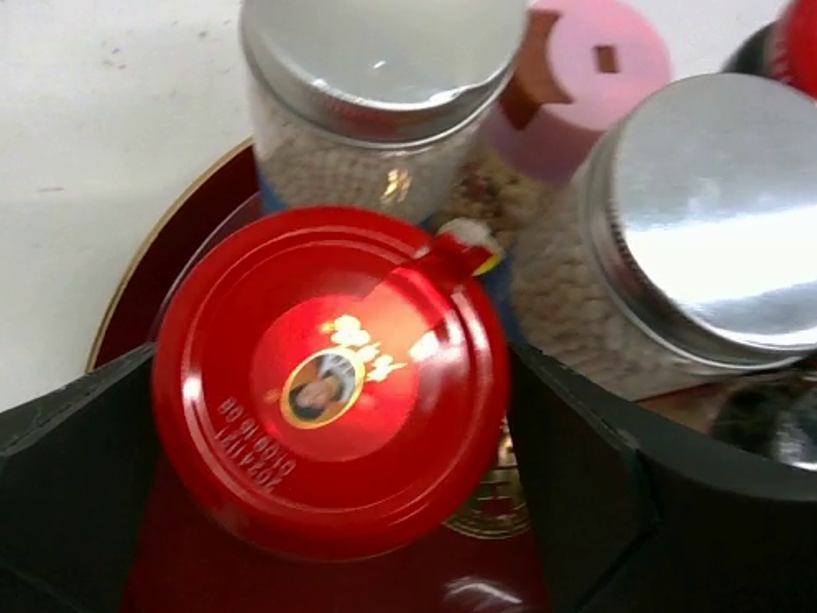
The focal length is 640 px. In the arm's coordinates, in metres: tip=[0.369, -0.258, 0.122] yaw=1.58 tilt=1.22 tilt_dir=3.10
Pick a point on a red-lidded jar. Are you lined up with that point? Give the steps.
Red-lidded jar: at (329, 377)
Going straight down, the gripper lands at: (335, 358)
Gap right in the image ≈ -0.004 m
Gap up in the image ≈ -0.011 m
Image right, in the arm's axes = (cos(yaw), sin(yaw)) = (cos(1.58), sin(1.58)) = (-0.009, 1.000)
Image up, in the arm's axes = (-sin(yaw), cos(yaw)) = (-1.000, -0.009)
Move = gap right × image right + gap up × image up = -0.004 × (-0.009, 1.000) + (-0.011) × (-1.000, -0.009) = (0.011, -0.004) m
Target = tip + move = (0.369, -0.258) + (0.011, -0.004) = (0.380, -0.262) m
Distance to move = √(0.011² + (-0.004)²) = 0.012 m
Lined up (within 0.02 m)? 0.012 < 0.02, so yes
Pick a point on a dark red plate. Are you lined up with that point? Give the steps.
Dark red plate: at (216, 605)
Going straight down, the gripper lands at: (335, 358)
Gap right in the image ≈ -0.032 m
Gap up in the image ≈ -0.066 m
Image right, in the arm's axes = (cos(yaw), sin(yaw)) = (cos(1.58), sin(1.58)) = (-0.009, 1.000)
Image up, in the arm's axes = (-sin(yaw), cos(yaw)) = (-1.000, -0.009)
Move = gap right × image right + gap up × image up = -0.032 × (-0.009, 1.000) + (-0.066) × (-1.000, -0.009) = (0.066, -0.031) m
Target = tip + move = (0.369, -0.258) + (0.066, -0.031) = (0.435, -0.289) m
Distance to move = √(0.066² + (-0.031)²) = 0.073 m
Lined up (within 0.02 m)? 0.073 ≥ 0.02, so no
